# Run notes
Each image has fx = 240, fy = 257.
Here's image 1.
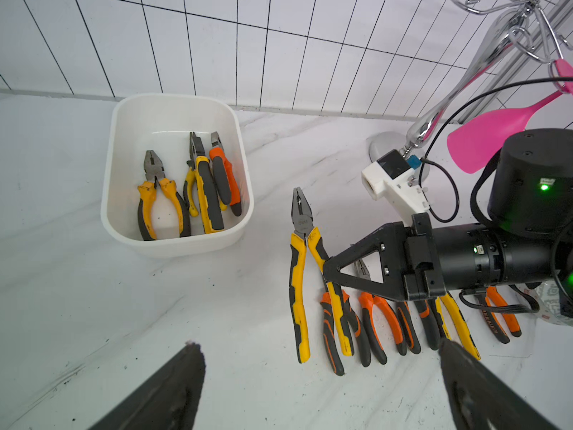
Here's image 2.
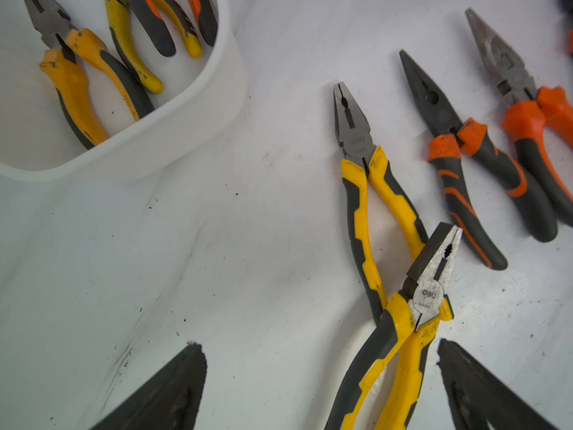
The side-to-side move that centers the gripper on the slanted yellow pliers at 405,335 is 2.1 inches to the right.
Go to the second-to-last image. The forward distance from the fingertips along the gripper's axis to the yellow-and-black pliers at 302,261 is 5.2 inches.
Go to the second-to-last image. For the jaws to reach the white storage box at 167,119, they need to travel 9.8 inches to the left, 1.6 inches up and 14.5 inches forward.
